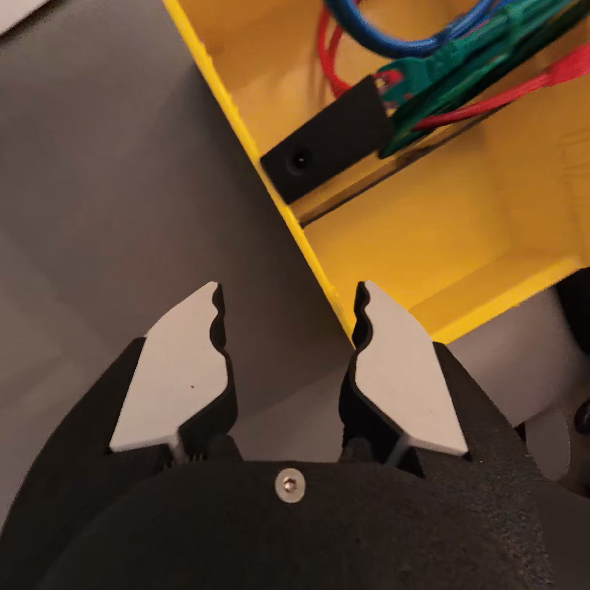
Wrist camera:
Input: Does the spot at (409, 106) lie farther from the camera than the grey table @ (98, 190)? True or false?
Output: false
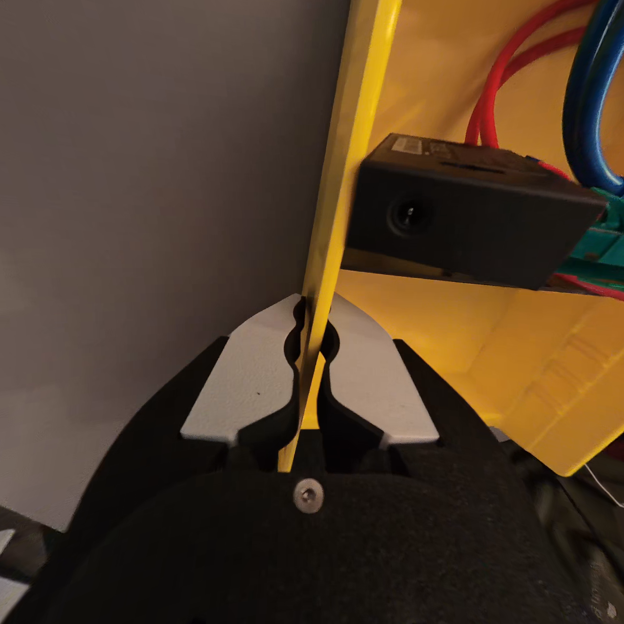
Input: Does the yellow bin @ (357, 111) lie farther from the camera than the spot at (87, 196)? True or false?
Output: false
